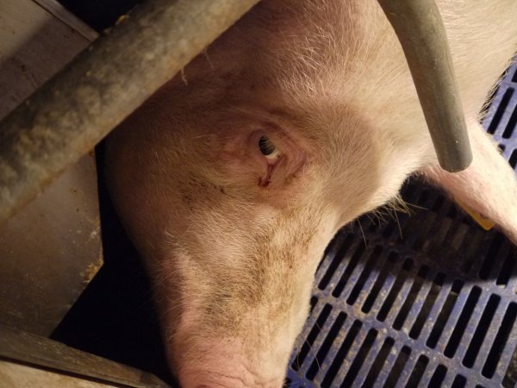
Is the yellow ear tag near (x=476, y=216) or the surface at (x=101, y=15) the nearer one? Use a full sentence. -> Looking at the yellow ear tag near (x=476, y=216) and the surface at (x=101, y=15), the camera sits closer to the surface at (x=101, y=15).
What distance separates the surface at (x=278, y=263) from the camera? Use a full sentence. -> The picture puts the surface at (x=278, y=263) at a depth of 26.0 inches.
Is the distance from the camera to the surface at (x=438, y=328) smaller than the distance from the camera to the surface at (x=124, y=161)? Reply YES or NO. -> NO.
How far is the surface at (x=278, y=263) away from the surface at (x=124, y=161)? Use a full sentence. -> The 3D distance between the surface at (x=278, y=263) and the surface at (x=124, y=161) comes to 6.8 inches.
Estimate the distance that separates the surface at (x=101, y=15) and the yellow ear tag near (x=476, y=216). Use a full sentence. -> The real-world distance between the surface at (x=101, y=15) and the yellow ear tag near (x=476, y=216) is approximately 19.0 inches.
